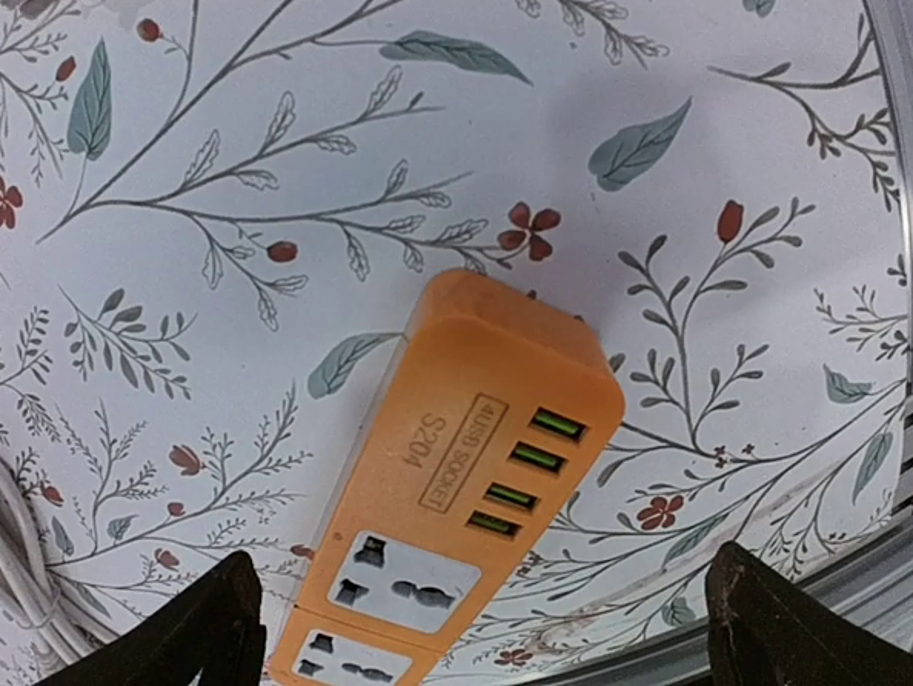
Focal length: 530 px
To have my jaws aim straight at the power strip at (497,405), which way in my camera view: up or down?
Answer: up
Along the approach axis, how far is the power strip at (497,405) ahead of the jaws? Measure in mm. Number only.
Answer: 27
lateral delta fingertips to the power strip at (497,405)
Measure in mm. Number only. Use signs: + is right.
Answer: 3
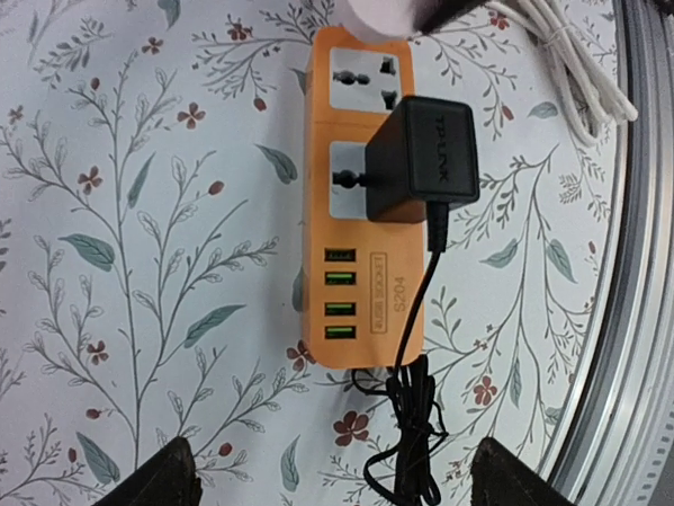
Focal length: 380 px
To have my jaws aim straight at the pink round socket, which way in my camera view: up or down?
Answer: up
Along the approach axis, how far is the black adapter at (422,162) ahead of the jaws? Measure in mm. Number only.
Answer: 53
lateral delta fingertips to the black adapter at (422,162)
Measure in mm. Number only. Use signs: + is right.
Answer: 27
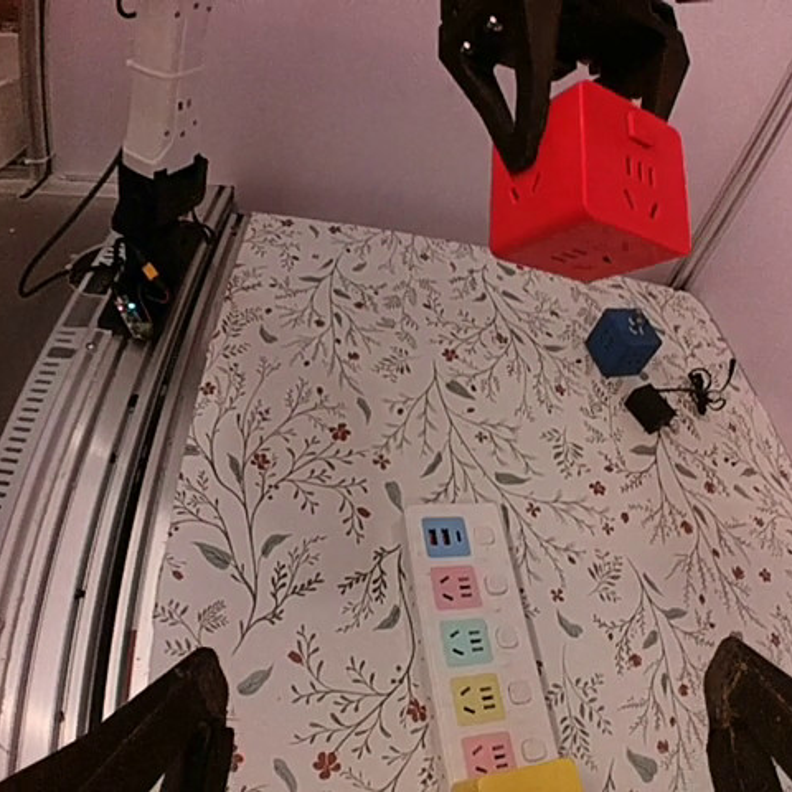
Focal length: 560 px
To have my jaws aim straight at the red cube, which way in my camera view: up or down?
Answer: up
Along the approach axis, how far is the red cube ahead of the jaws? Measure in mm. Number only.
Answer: 128
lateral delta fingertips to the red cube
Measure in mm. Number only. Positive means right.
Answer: 47
